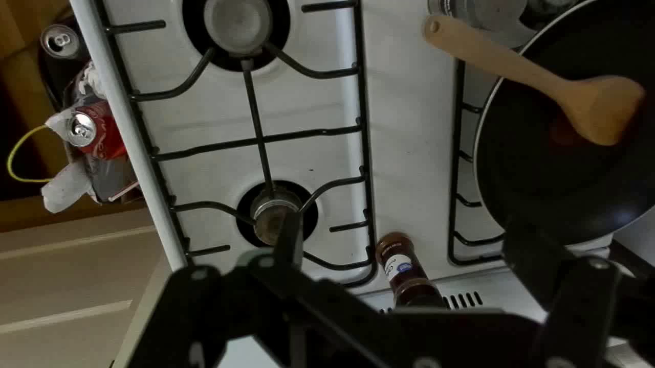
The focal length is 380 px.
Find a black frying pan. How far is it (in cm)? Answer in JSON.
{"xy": [553, 189], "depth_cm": 44.5}
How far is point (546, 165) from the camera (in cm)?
42.6
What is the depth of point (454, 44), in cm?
28.0
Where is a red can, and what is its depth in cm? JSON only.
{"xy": [104, 135], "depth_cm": 57.2}
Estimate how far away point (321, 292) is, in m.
0.094
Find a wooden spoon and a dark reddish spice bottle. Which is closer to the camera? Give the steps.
Wooden spoon: at (598, 110), depth ≈ 37.3 cm
Dark reddish spice bottle: at (401, 266), depth ≈ 43.1 cm
Depths: 37.3 < 43.1
Closer to the camera: wooden spoon
